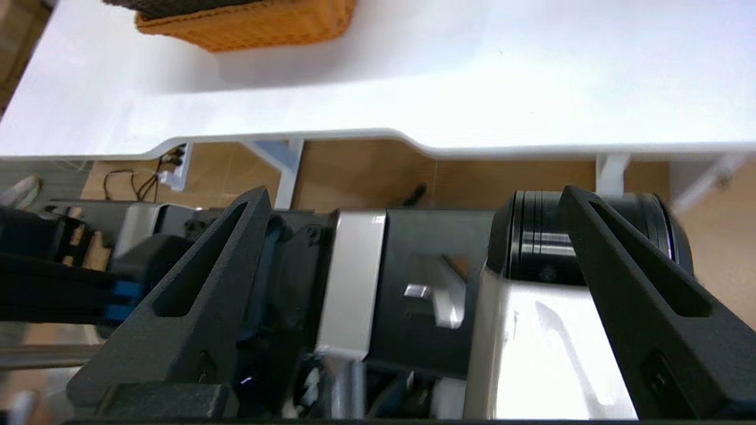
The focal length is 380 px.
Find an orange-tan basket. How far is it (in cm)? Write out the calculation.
Location: (269, 22)
Edge pixels: (150, 34), (351, 16)
Size in the image = sqrt((351 - 150)**2 + (34 - 16)**2) = 202 px
Actual size ~ 25.1 cm
Depth = focal length * actual size / size in the image = 380 * 25.1 / 202 = 47.2 cm
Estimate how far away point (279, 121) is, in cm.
45.4
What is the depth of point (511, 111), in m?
0.357
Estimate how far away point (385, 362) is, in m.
0.314
